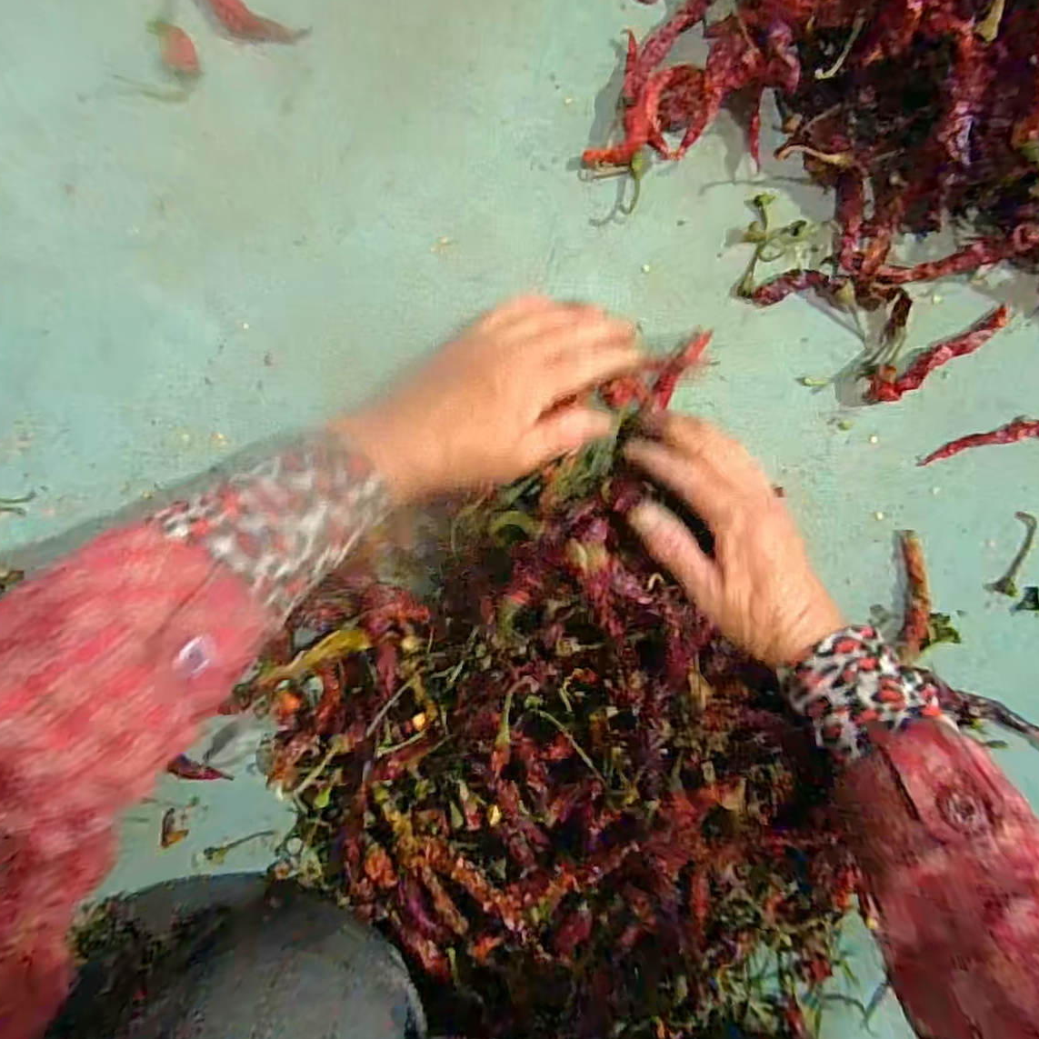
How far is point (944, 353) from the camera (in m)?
0.356
